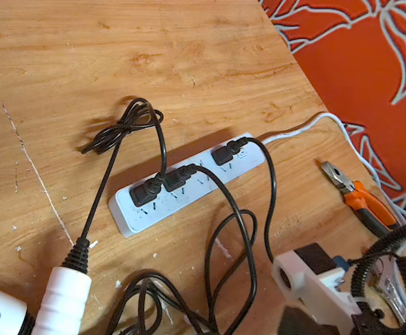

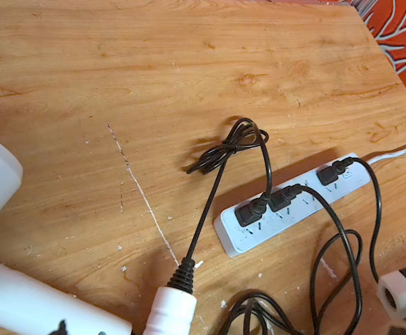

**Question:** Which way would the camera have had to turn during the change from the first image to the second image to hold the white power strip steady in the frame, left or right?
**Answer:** right

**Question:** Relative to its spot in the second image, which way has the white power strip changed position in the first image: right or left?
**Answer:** left

